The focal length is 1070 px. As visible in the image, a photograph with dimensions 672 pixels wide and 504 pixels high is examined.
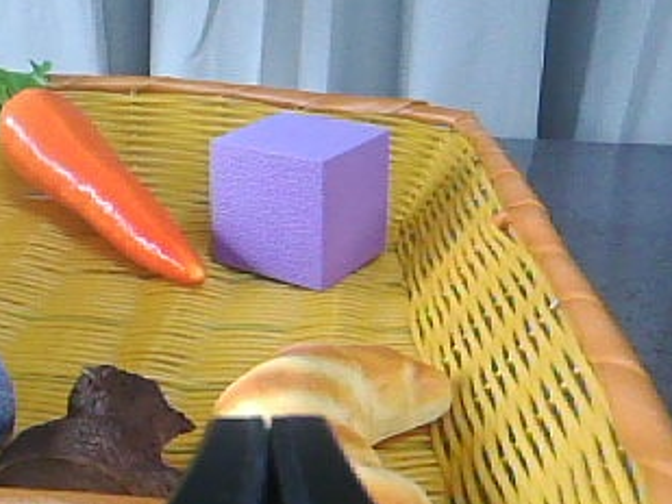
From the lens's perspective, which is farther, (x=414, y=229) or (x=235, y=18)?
(x=235, y=18)

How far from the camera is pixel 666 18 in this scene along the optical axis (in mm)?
743

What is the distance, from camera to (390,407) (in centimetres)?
34.2

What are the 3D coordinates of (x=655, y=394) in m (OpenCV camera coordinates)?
(0.081, 0.036, 0.280)

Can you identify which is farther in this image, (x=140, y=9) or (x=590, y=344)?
(x=140, y=9)

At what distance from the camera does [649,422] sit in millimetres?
266

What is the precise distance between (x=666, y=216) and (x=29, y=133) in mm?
364

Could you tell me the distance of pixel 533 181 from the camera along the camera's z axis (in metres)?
0.675

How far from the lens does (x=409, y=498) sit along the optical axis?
0.901 feet

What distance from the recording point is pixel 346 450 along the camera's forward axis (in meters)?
0.286

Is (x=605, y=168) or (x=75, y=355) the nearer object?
(x=75, y=355)

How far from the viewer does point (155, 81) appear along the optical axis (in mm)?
553

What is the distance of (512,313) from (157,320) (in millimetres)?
148

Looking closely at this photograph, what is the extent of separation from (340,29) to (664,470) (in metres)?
0.541

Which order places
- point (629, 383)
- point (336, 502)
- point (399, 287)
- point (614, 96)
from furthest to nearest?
point (614, 96)
point (399, 287)
point (629, 383)
point (336, 502)

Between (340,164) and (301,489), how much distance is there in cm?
36.6

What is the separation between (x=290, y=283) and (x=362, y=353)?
0.428 ft

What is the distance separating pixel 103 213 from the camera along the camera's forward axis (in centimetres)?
46.9

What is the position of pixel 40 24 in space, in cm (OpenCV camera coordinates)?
(-20.2, -15.5, 71.8)

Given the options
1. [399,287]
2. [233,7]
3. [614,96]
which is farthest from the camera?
[614,96]

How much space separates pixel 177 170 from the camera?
21.60 inches

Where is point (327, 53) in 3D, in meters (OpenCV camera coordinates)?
(-0.006, -0.139, 0.745)
